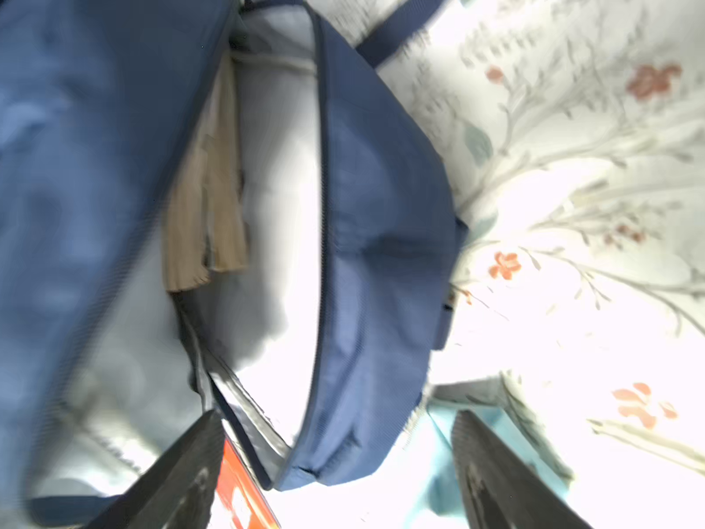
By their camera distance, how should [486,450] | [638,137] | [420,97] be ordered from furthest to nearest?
[420,97], [638,137], [486,450]

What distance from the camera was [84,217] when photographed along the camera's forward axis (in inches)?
4.13

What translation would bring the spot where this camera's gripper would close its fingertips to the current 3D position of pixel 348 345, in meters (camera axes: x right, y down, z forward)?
(0.000, -0.018, 0.029)

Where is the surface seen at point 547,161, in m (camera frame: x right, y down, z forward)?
(0.097, -0.048, 0.151)

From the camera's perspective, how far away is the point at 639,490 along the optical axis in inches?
5.20

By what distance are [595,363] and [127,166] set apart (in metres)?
0.21

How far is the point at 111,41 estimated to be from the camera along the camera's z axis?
0.11m

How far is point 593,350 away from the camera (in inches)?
5.60

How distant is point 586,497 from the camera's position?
14.3 cm

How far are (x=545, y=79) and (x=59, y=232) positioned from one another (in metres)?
0.22

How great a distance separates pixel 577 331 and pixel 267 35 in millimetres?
207

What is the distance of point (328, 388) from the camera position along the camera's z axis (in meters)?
0.13

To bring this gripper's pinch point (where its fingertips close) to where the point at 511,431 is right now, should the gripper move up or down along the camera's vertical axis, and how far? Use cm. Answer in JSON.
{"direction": "down", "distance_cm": 2.8}

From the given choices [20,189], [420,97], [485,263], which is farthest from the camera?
[420,97]

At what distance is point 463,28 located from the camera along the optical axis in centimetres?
17.3

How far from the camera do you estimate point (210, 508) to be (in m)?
0.08

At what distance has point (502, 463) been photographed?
0.07m

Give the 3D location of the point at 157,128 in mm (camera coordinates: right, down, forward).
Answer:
(-75, -49, 112)

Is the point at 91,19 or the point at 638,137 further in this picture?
the point at 638,137

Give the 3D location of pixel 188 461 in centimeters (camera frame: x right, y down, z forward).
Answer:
(-3.9, 4.3, 6.9)

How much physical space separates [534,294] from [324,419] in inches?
4.76

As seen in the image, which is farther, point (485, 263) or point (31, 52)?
point (485, 263)

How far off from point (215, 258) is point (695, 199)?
0.21m

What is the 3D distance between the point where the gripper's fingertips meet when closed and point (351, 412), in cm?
4.3

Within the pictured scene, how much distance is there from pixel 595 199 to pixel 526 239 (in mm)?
32

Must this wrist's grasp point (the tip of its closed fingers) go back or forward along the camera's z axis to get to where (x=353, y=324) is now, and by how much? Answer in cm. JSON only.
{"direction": "forward", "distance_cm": 2.7}

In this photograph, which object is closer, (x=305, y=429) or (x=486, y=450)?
(x=486, y=450)
